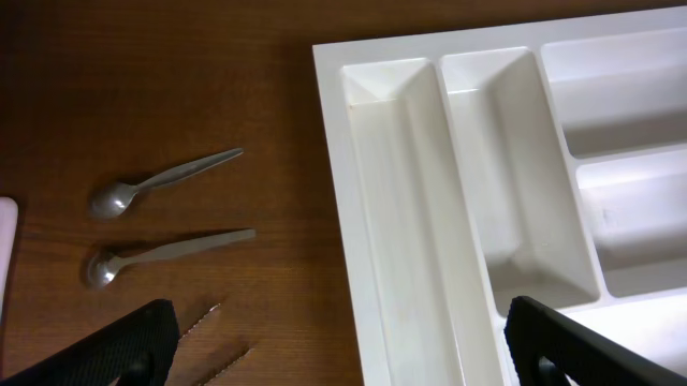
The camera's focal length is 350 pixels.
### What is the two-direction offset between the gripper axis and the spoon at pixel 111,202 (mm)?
Left by 184 millimetres / down by 54 millimetres.

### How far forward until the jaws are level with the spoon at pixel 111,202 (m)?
0.171 metres.

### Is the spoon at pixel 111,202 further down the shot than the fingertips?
No.

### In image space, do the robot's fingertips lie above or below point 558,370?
Above.

